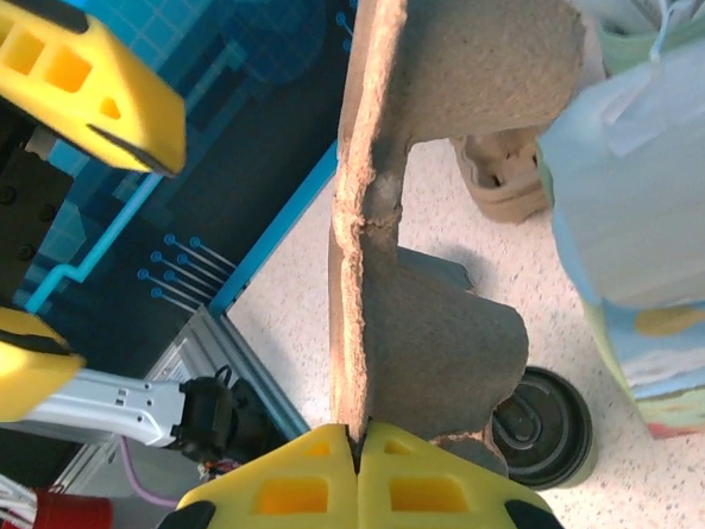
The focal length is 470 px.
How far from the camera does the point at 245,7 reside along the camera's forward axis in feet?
2.271

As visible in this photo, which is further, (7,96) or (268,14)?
(268,14)

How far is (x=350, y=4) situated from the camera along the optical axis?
0.781 metres

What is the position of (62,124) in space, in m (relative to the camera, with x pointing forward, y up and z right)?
(0.127, 0.038, -0.080)

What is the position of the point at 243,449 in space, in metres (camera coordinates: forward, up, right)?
(0.569, -0.230, -0.136)

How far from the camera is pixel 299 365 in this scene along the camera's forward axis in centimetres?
64.6

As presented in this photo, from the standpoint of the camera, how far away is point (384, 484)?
2.62 inches

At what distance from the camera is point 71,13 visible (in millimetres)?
116

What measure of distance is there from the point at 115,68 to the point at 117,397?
0.436 metres

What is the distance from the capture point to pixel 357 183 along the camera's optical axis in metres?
0.084

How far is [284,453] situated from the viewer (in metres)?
0.076

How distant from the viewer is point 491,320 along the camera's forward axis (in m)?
0.112

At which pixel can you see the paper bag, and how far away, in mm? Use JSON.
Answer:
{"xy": [647, 224], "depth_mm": 212}

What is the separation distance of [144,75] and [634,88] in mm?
246

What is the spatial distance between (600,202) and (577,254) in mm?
34

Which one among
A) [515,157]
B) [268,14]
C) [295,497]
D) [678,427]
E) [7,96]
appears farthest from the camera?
[268,14]

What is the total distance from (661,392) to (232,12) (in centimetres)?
70.6

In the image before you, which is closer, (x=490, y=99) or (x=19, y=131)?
(x=490, y=99)
